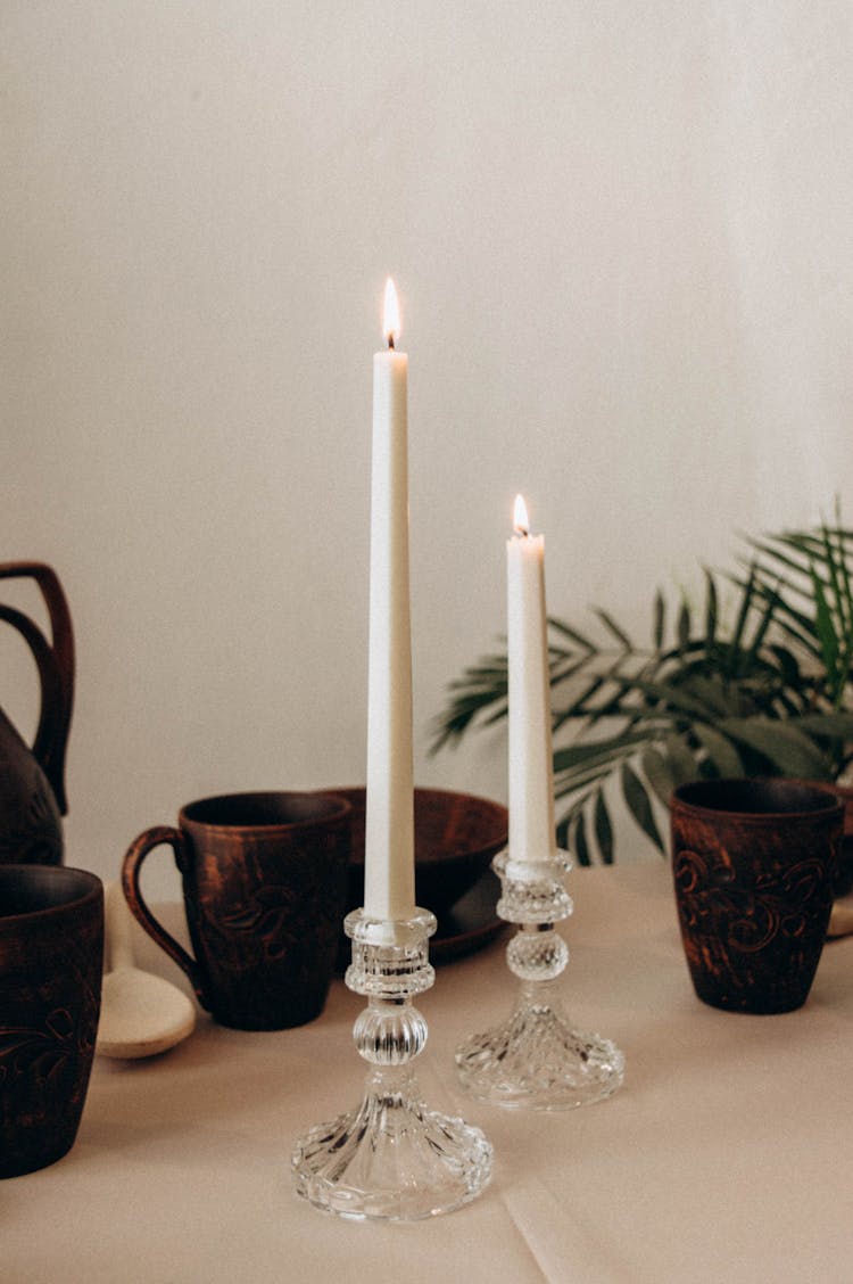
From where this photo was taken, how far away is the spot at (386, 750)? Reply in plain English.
I'd estimate 76.0 cm.

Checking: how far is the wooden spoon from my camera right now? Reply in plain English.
Around 93.6 cm.

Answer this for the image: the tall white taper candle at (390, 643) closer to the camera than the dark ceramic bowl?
yes

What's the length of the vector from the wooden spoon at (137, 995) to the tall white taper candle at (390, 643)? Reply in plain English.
It comes to 27.8 cm.

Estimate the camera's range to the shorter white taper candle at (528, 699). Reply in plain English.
Maybe 86.4 cm.

